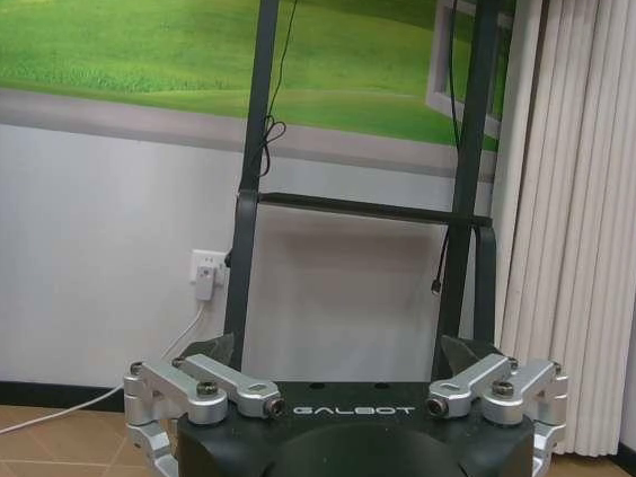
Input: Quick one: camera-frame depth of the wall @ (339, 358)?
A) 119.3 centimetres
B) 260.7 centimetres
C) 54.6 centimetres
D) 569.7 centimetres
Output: A
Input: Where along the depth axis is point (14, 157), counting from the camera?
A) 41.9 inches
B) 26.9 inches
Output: A
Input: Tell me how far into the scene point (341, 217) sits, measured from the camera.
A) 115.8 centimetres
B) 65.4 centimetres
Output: A
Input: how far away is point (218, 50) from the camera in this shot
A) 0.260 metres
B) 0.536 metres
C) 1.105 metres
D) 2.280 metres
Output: C
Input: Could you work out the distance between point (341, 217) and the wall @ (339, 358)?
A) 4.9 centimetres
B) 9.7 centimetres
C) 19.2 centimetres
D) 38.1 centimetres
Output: D
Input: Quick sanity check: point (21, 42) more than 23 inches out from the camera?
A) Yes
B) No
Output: A
